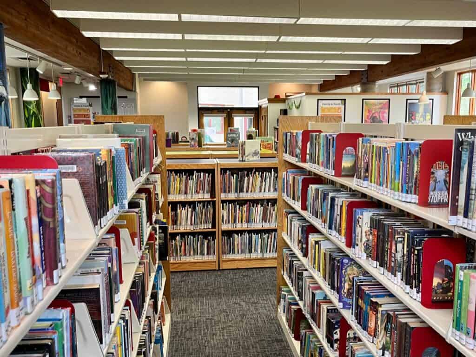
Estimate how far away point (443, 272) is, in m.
1.453
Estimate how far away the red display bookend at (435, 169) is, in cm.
152.5
